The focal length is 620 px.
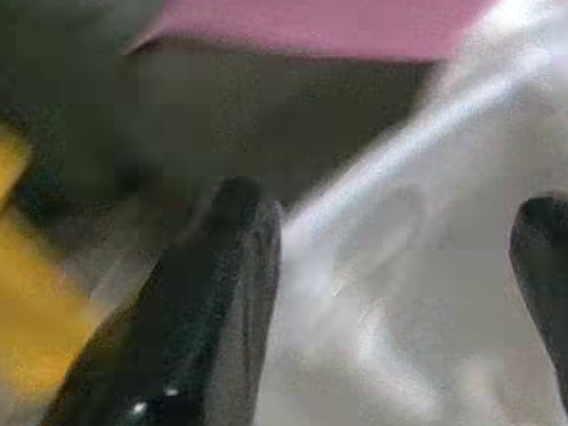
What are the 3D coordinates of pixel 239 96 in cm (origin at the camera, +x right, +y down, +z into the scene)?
(-6.2, -16.5, 87.7)

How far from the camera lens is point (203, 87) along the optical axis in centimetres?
88.5

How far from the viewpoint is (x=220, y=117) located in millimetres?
924

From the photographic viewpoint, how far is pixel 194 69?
2.852ft

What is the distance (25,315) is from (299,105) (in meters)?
0.49

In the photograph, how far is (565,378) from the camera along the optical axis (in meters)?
0.08

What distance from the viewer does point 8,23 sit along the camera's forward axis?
0.97 meters

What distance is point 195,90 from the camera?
0.90 metres

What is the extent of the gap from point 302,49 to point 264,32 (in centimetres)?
5.4

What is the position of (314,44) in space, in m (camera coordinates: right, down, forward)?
(0.039, -0.218, 0.787)

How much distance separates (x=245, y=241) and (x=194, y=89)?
844mm

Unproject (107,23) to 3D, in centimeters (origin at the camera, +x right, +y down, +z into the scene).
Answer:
(-24.5, -26.6, 88.0)

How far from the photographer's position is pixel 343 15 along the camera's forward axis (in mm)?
802

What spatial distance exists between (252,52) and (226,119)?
0.13 metres

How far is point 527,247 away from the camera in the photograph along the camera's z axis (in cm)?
9.5

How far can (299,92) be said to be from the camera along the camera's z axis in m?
0.84

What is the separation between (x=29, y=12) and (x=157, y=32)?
8.86 inches

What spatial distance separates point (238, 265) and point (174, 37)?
822 mm
